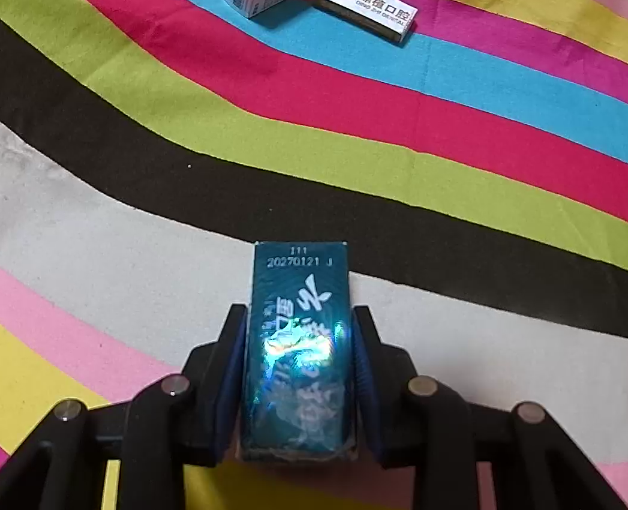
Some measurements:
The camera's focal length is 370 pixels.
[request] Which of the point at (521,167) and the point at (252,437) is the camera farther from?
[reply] The point at (521,167).
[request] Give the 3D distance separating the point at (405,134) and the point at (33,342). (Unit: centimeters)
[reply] 19.9 cm.
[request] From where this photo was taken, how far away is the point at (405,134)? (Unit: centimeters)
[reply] 17.9 cm.
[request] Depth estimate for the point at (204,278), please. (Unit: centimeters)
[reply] 13.5 cm.
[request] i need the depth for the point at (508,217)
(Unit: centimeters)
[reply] 15.5 cm.
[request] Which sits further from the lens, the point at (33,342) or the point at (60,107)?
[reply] The point at (60,107).
